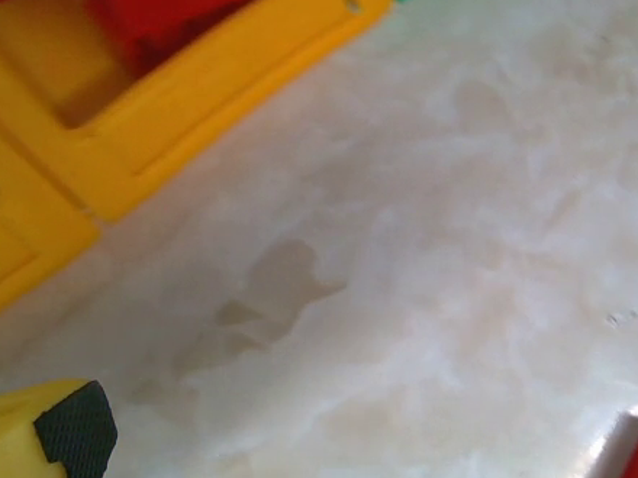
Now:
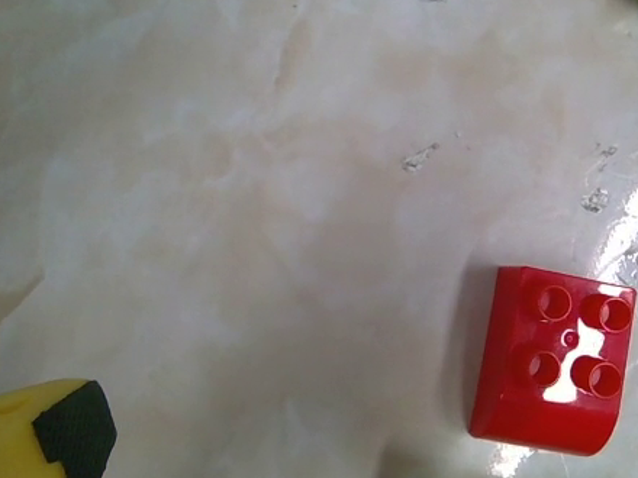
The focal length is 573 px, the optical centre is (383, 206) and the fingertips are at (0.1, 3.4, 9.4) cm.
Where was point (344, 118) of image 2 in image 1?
[581, 266]
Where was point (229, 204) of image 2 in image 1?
[487, 292]
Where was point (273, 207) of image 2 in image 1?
[514, 307]
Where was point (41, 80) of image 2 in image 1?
[400, 154]
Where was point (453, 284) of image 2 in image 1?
[614, 418]
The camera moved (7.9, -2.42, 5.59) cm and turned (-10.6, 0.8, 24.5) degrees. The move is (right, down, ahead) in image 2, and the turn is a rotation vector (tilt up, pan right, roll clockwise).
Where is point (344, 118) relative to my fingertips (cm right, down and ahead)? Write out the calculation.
Match in image 1: (581, 266)
Lens distortion: small
Corrected for the turn = (581, 266) rotated by (10.6, -0.8, -24.5) degrees = (559, 76)
Parallax in x = 559 - 344 = 215 px
Pixels from centre = 559 - 383 = 176 px
Depth = (focal length * move right - pixels from centre * move ahead) / parallax = (573 * 7.9 - 176 * 5.59) / 215 = (4526.7 - 983.84) / 215 = 3542.86 / 215 = 16.5 cm
Right of the camera = (x - centre x) * depth / focal length = (344 - 383) * 16.5 / 573 = -1.1 cm
Down from the camera = (y - centre y) * depth / focal length = (118 - 206) * 16.5 / 573 = -2.5 cm
From the fingertips = (right, down, depth) - fingertips = (-1.1, -2.5, 16.5) - (0.1, 3.4, 9.4) = (-1.2, -5.9, 7.1) cm
If I closed now, would that point be between the fingertips? no
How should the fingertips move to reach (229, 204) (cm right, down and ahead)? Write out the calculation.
Match in image 1: (487, 292)
Lens distortion: small
Corrected for the turn = (487, 292) rotated by (10.6, -0.8, -24.5) degrees = (482, 140)
Parallax in x = 482 - 229 = 253 px
Pixels from centre = 482 - 383 = 99 px
Depth = (focal length * move right - pixels from centre * move ahead) / parallax = (573 * 7.9 - 99 * 5.59) / 253 = (4526.7 - 553.41) / 253 = 3973.29 / 253 = 15.7 cm
Right of the camera = (x - centre x) * depth / focal length = (229 - 383) * 15.7 / 573 = -4.2 cm
Down from the camera = (y - centre y) * depth / focal length = (204 - 206) * 15.7 / 573 = -0.1 cm
From the fingertips = (right, down, depth) - fingertips = (-4.2, -0.1, 15.7) - (0.1, 3.4, 9.4) = (-4.3, -3.5, 6.3) cm
If I closed now, would that point be between the fingertips? no
